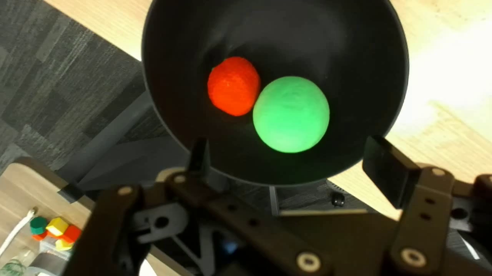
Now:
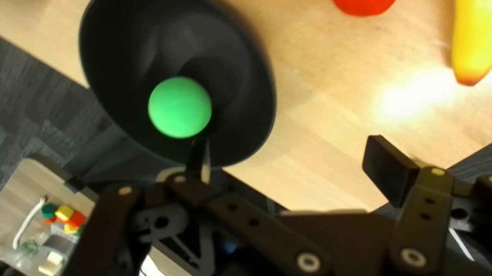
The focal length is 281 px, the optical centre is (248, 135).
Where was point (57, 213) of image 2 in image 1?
[48, 227]
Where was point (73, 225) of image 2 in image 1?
[67, 241]
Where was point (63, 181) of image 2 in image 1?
[57, 188]
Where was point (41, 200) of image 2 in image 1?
[29, 213]
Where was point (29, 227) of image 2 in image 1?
[12, 245]
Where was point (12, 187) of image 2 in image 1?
out of view
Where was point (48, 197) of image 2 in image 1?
[38, 209]
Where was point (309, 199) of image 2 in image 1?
hidden
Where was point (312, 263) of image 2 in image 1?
on the gripper
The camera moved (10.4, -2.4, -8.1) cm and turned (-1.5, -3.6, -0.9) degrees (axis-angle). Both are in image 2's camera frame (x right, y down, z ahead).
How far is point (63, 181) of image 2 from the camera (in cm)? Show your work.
In image 1: (57, 188)
Lens distortion: small
Corrected for the turn = (57, 188) rotated by (1.5, 3.6, 0.9) degrees = (82, 176)
Parallax in x = 82 - 63 = 19 px
Pixels from centre = 82 - 248 = -166 px
Depth = (focal length * move right - pixels from centre * move ahead) / parallax = (281 * 10.4 - (-166) * (-8.1)) / 19 = (2922.4 - 1344.6) / 19 = 1577.8 / 19 = 83.0 cm
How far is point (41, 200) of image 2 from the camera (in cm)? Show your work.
In image 1: (29, 213)
Lens distortion: small
Corrected for the turn = (29, 213) rotated by (1.5, 3.6, 0.9) degrees = (56, 199)
Parallax in x = 56 - 41 = 15 px
Pixels from centre = 56 - 248 = -192 px
Depth = (focal length * move right - pixels from centre * move ahead) / parallax = (281 * 10.4 - (-192) * (-8.1)) / 15 = (2922.4 - 1555.2) / 15 = 1367.2 / 15 = 91.1 cm
